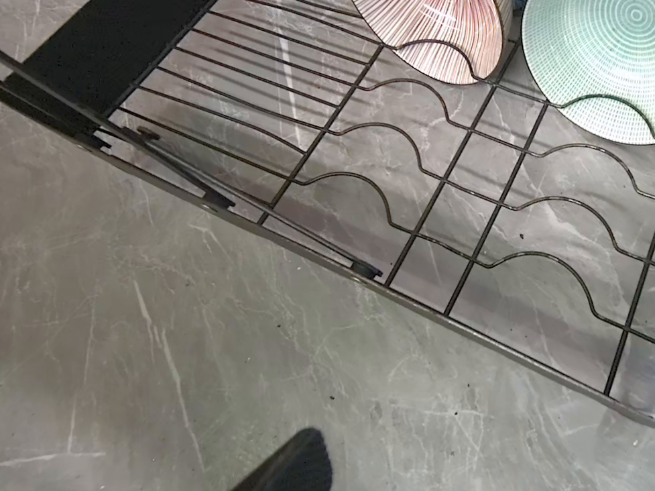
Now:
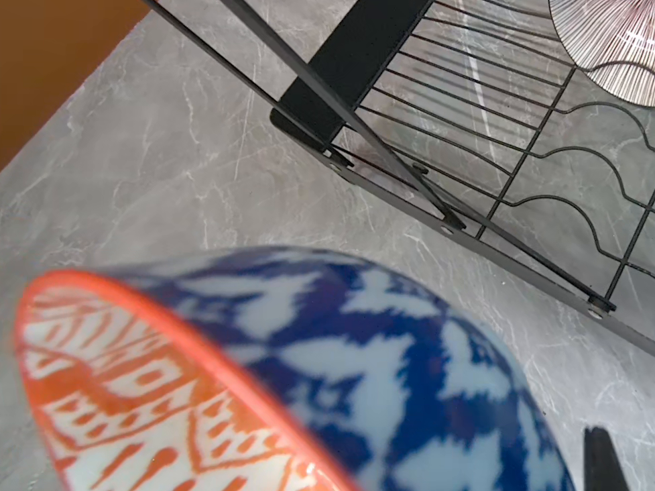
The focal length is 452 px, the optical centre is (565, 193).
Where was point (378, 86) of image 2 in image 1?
[168, 68]
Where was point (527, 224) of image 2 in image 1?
[329, 206]
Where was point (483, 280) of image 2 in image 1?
[276, 267]
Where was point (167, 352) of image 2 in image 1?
out of view
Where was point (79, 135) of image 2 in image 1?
out of view
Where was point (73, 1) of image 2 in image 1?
out of view
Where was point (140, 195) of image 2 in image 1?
out of view
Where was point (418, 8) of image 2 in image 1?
out of view
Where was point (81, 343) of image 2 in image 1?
out of view
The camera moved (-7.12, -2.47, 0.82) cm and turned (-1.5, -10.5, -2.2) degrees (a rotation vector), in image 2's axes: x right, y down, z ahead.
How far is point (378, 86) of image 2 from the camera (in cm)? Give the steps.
Match in image 1: (168, 68)
Lens distortion: small, but non-square pixels can throw off triangulation
Depth ≈ 38.5 cm
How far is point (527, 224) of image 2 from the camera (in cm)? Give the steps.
Match in image 1: (329, 206)
Lens distortion: small
Corrected for the turn = (329, 206) rotated by (1.5, 10.5, 2.2) degrees = (426, 187)
Parallax in x = 426 - 527 = -101 px
Pixels from centre = 426 - 565 = -139 px
Depth = (focal length * move right - pixels from centre * move ahead) / parallax = (452 * (-7.12) - (-139) * 0.82) / (-101) = (-3218.24 - (-113.98)) / (-101) = -3104.26 / (-101) = 30.7 cm
